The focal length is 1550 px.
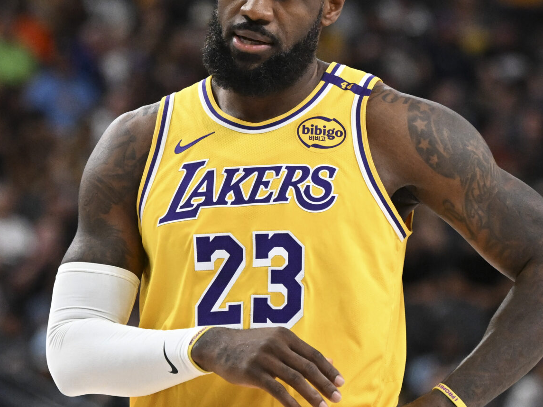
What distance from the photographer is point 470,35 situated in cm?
1837

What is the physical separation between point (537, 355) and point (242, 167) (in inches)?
34.9

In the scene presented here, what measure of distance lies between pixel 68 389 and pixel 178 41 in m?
12.3

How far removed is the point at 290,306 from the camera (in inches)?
148

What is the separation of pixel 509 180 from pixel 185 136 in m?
0.85

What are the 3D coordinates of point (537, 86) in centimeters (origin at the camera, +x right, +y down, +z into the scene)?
(303, -133, 1756)

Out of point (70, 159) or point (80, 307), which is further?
point (70, 159)

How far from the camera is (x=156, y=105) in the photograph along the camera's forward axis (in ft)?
13.5

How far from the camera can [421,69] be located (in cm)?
1724

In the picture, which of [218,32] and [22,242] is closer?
[218,32]

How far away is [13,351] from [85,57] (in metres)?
4.53

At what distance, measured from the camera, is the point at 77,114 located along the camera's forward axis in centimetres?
1532

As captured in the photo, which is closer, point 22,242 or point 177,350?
point 177,350

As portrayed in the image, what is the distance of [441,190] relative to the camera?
12.9ft

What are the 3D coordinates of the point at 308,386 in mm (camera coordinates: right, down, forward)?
(81, 408, 3446)

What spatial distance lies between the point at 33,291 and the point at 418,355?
3.70 metres

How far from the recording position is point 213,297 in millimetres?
3802

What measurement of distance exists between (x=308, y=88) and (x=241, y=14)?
0.93 feet

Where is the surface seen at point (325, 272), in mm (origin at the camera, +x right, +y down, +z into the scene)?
(131, 167, 3764)

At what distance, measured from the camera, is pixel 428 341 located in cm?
1449

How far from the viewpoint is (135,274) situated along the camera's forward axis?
4.06 meters
